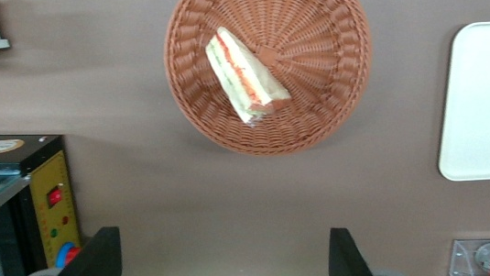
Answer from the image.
do the fingertips overshoot the triangular white-bread sandwich located at (255, 92) when the gripper goes 13 centimeters forward?
Answer: no
If the gripper moves to the left, does it get farther from the round reddish-brown woven wicker basket located at (281, 0)?
Answer: yes
Which direction on screen, down or up, brings the round reddish-brown woven wicker basket located at (281, 0) to the triangular white-bread sandwich located at (255, 92)?
Answer: down
Would the gripper be described as being to the right of the triangular white-bread sandwich located at (255, 92)?
Answer: no
